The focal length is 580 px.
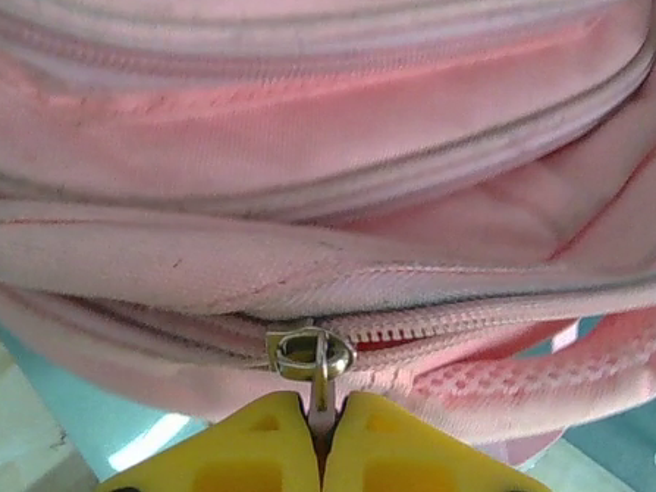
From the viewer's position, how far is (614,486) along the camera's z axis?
28.2cm

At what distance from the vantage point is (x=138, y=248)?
0.312ft

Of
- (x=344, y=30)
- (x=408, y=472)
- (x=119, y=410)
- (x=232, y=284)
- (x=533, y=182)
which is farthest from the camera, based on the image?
(x=119, y=410)

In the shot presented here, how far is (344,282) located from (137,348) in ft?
0.12

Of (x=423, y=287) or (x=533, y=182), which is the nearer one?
(x=423, y=287)

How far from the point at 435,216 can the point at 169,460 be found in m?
0.08

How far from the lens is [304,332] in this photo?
3.56 inches

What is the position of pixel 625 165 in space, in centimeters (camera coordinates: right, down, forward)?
(7.8, -2.1, 15.1)

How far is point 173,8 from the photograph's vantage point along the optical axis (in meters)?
0.10

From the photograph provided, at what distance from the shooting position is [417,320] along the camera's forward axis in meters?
0.10

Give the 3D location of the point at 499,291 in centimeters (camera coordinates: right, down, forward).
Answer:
(3.0, 0.8, 10.0)

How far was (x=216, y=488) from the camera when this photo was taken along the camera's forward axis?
0.07 metres

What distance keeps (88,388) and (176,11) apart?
154 mm

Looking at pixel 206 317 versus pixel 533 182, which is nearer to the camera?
pixel 206 317

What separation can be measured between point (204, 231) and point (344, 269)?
0.081 feet

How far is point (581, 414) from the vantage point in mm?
122

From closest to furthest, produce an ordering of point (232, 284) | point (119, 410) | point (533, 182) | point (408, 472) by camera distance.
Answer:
point (408, 472) → point (232, 284) → point (533, 182) → point (119, 410)

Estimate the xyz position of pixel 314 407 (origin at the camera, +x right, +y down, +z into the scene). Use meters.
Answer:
(-0.002, 0.023, 0.084)

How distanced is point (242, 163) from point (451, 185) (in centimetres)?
5.0

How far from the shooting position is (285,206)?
0.375 feet

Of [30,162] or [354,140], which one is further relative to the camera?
[354,140]

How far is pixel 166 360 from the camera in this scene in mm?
101
